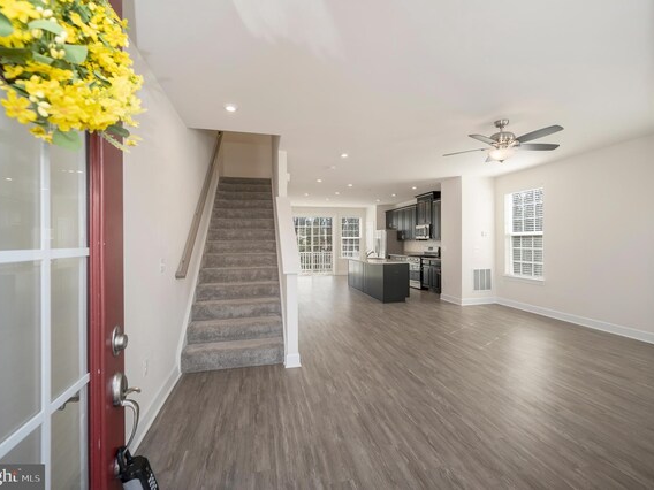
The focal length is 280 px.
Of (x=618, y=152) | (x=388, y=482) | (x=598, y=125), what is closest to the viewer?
(x=388, y=482)

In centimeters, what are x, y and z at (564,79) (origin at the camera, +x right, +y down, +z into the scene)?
(192, -133, 223)

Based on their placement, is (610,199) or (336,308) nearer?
(610,199)

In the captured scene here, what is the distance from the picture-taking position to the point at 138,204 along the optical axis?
193cm

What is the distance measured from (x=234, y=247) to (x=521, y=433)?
3.77 m

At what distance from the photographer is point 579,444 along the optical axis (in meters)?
1.80

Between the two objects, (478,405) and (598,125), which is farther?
(598,125)

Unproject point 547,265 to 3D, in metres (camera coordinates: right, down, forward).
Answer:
(3.89, 0.36, 4.88)

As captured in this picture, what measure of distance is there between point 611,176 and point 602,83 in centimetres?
244

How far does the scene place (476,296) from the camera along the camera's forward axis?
5908 mm

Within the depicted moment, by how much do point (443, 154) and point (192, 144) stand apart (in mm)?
3493

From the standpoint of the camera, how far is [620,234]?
3833 millimetres

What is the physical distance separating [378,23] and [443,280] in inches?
226

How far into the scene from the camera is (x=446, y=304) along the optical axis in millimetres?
5975

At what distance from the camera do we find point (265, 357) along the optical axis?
3021 mm

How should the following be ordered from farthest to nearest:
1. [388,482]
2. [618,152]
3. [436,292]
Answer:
[436,292]
[618,152]
[388,482]

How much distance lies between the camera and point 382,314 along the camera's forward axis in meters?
5.18

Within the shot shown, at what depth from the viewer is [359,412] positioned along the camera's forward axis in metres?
2.20

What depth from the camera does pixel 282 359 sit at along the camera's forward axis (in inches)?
120

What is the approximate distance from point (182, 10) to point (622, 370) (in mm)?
4765

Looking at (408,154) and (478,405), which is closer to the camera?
(478,405)

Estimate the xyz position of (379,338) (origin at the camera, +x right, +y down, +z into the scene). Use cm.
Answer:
(73, 129, 387)

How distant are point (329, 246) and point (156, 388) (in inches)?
364
